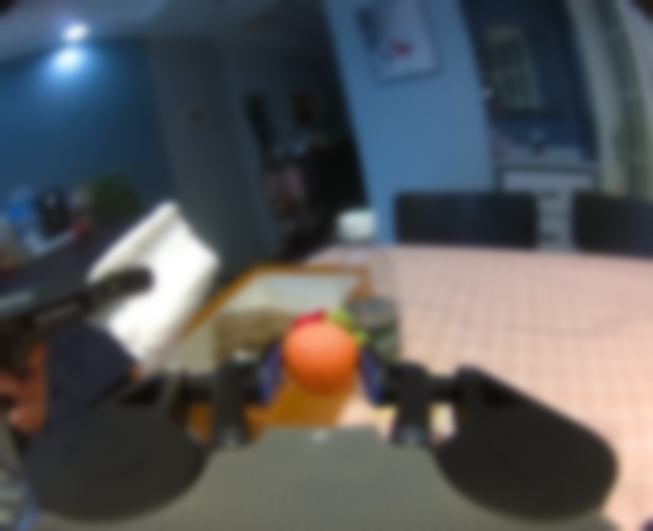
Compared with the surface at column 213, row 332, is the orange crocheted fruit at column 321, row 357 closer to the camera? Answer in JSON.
{"estimate": true}
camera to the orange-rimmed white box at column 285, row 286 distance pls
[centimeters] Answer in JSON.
{"estimate_cm": 53}
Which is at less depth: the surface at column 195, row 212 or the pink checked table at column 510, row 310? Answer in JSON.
{"estimate": "pink checked table at column 510, row 310"}
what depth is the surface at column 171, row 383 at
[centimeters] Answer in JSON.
{"estimate_cm": 8}
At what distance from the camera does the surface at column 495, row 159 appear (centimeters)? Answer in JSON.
{"estimate_cm": 164}
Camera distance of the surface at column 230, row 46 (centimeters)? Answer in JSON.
{"estimate_cm": 224}
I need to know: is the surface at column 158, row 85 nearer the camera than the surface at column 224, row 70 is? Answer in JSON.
{"estimate": true}
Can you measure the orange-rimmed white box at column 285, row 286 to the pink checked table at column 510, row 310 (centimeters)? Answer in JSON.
{"estimate_cm": 39}
